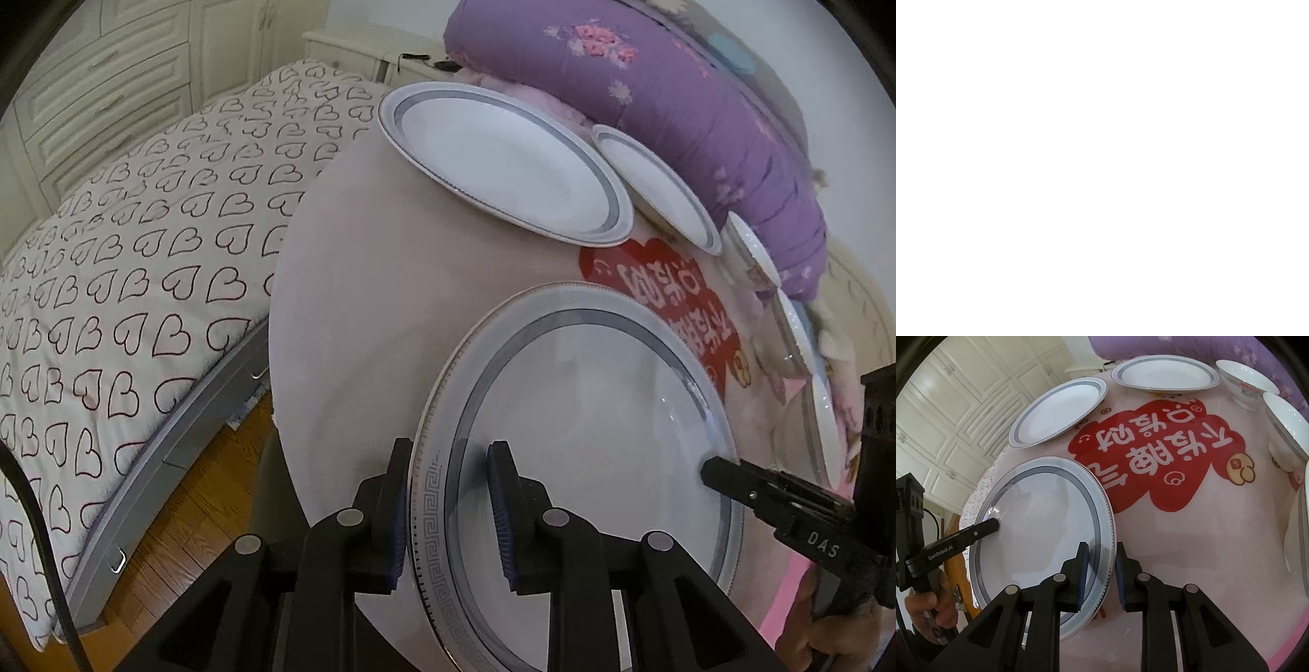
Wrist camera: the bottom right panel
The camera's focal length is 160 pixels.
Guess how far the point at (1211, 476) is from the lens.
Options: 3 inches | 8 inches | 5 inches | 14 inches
5 inches
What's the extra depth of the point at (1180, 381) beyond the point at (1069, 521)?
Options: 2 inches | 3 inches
2 inches
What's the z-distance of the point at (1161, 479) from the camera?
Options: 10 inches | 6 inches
6 inches
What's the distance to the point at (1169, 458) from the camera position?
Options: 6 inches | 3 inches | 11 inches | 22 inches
6 inches
